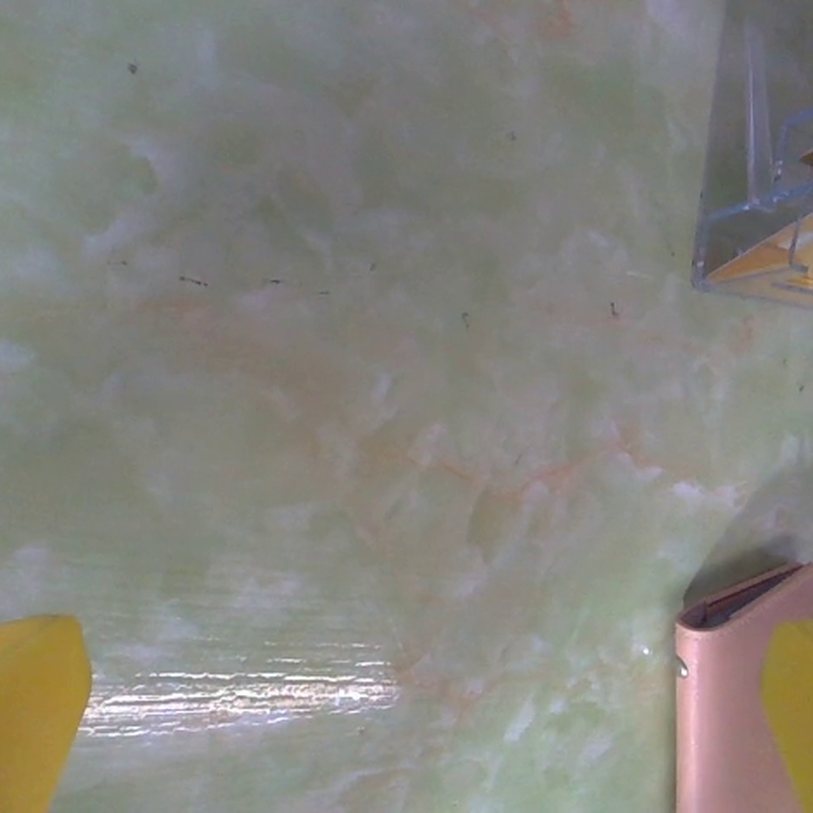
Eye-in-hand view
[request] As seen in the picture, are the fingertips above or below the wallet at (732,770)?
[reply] above
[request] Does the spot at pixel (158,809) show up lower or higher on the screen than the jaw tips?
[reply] lower
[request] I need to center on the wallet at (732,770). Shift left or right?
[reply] right
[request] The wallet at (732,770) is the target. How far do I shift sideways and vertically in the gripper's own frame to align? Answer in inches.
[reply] right by 4.4; down by 6.4
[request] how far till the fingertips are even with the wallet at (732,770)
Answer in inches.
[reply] 3.1
